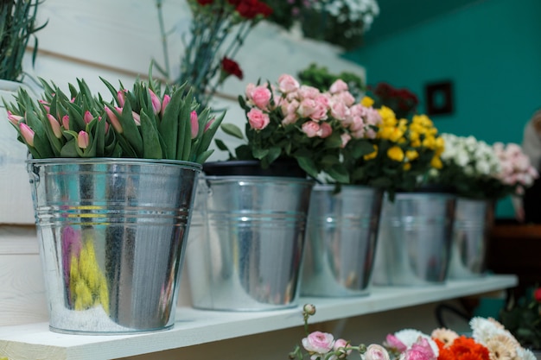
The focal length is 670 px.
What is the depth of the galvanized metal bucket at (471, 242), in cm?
185.4
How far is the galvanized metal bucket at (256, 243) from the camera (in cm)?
111.3
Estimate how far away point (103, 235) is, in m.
0.853
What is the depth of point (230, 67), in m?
1.342
